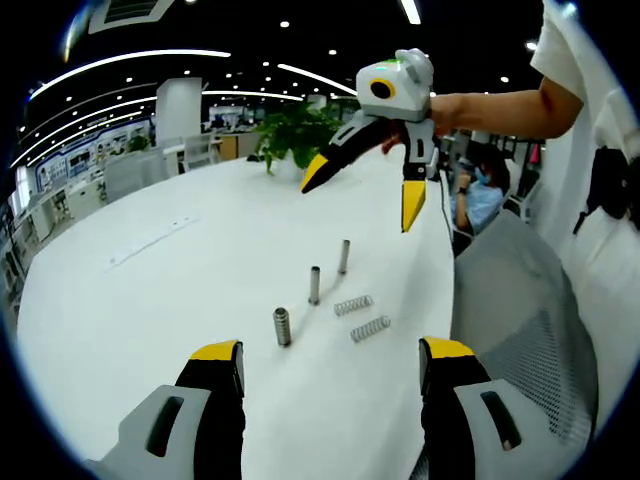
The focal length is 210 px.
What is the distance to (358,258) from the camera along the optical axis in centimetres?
38.4

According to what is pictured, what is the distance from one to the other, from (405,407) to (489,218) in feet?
3.53

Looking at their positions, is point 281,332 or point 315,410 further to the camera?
point 281,332

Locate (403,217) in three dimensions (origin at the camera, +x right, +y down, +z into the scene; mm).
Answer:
(68, -23, 182)

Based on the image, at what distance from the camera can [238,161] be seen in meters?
1.09

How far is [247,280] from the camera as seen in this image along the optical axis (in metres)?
0.31

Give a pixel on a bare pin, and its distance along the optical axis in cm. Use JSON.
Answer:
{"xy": [314, 285], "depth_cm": 26.5}

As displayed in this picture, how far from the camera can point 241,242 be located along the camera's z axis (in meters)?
0.40

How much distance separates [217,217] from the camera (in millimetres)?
481

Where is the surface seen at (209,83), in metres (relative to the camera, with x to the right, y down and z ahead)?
(-3.335, -4.508, 3.975)

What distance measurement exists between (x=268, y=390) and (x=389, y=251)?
32.9cm

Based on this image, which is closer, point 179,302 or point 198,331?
point 198,331

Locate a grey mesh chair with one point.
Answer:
(520, 300)

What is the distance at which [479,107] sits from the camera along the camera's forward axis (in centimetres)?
19.8

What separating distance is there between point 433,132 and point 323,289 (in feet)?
0.84

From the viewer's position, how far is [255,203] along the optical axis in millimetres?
563

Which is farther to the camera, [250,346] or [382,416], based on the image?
[250,346]

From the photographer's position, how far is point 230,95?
4.65m

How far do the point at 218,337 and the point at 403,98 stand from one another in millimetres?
341
